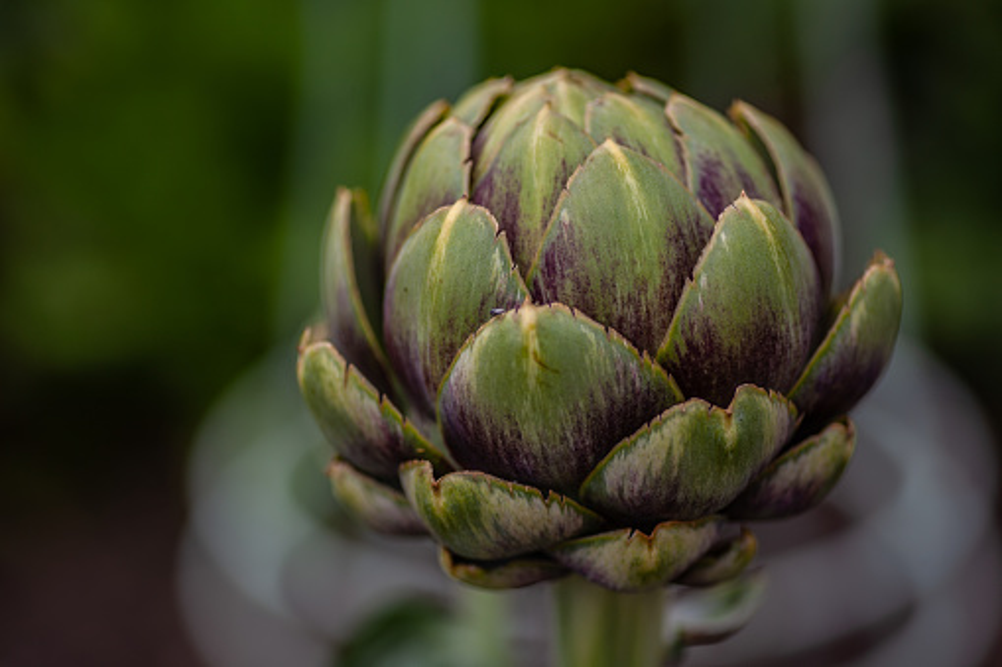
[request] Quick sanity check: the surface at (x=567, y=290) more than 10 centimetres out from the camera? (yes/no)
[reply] yes
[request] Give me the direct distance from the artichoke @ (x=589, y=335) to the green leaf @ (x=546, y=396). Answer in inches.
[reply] 0.4 inches
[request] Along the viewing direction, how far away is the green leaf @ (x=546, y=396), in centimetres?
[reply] 26.1 centimetres
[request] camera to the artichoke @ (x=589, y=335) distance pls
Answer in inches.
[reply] 10.3 inches
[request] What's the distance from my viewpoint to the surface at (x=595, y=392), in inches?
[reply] 10.3 inches
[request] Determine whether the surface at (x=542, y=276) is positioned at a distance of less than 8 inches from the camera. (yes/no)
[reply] no
